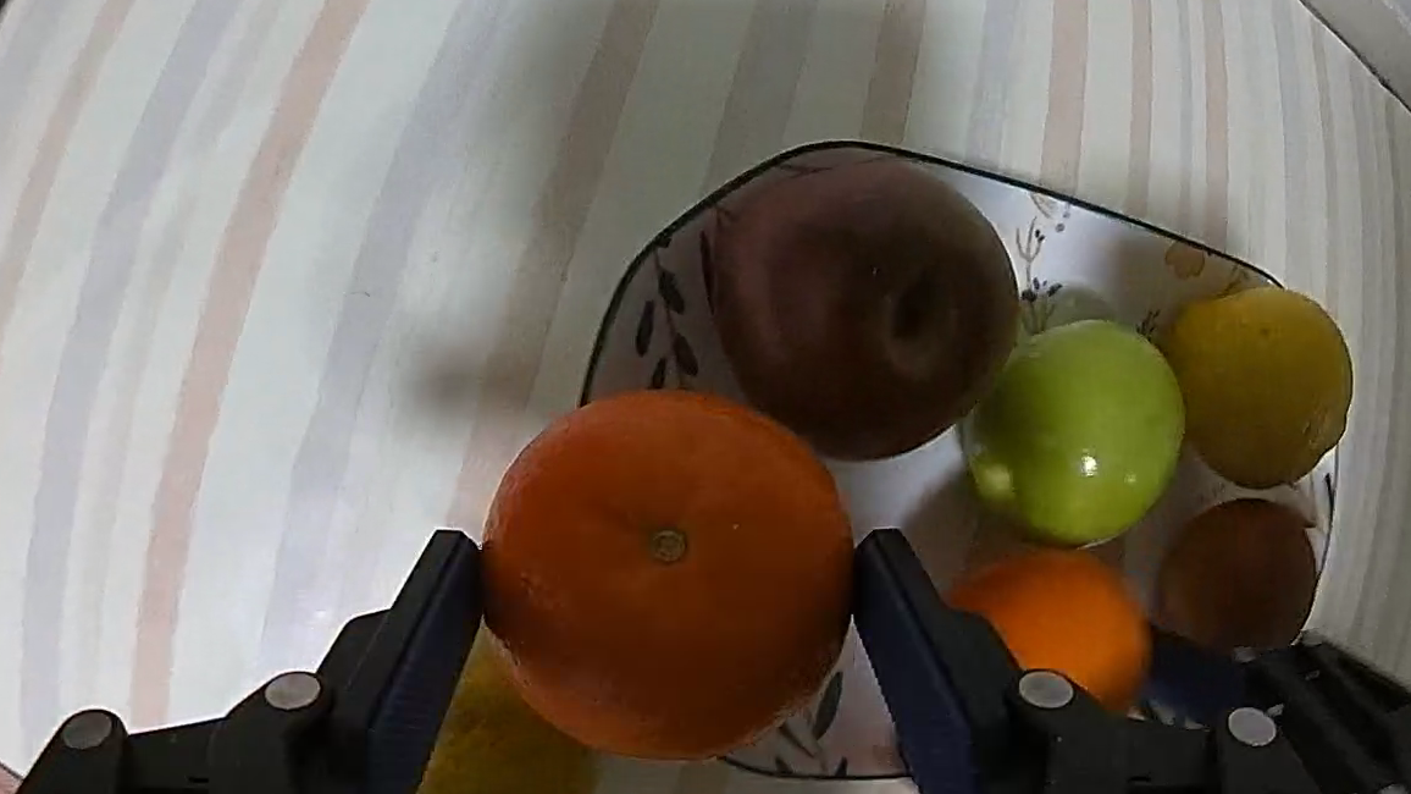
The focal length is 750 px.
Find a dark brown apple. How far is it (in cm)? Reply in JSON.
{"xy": [864, 295], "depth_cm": 13.2}
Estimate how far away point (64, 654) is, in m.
0.159
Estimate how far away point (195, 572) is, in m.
0.170
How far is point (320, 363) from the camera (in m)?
0.180
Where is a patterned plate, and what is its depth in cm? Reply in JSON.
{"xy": [1082, 262], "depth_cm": 19.4}
